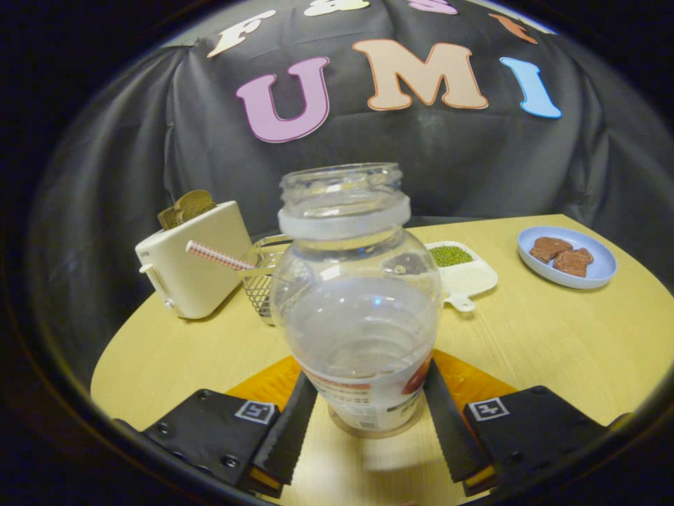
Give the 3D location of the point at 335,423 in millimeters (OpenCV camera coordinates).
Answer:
(-9, 147, 129)

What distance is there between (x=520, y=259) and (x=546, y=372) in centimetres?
25.0

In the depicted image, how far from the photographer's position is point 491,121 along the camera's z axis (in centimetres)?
40.7

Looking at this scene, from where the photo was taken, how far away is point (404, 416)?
0.10 meters

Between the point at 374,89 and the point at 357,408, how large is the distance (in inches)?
26.60

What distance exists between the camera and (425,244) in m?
0.37

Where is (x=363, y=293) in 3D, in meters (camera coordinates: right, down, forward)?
(0.008, 0.014, 0.069)

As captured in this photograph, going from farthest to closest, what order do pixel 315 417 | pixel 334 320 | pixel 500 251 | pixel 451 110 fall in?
pixel 451 110 > pixel 500 251 > pixel 315 417 > pixel 334 320

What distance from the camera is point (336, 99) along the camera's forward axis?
0.48 metres

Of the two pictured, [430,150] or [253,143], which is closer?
[430,150]

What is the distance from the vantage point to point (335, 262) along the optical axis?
2.84 inches

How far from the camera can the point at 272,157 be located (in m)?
0.60

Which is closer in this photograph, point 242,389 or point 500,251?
point 242,389

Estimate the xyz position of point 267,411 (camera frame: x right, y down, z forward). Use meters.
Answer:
(-0.030, 0.068, 0.065)

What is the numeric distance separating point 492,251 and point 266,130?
67.4 cm

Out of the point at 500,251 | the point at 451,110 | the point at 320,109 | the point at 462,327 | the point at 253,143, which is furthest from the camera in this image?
the point at 253,143

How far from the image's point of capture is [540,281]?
0.763ft

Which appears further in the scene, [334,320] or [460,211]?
[460,211]

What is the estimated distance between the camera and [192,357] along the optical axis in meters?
0.24

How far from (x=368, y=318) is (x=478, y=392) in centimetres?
7.0

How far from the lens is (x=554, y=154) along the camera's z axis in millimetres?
372

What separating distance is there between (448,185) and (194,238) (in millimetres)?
590

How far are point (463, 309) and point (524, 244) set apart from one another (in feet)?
0.75
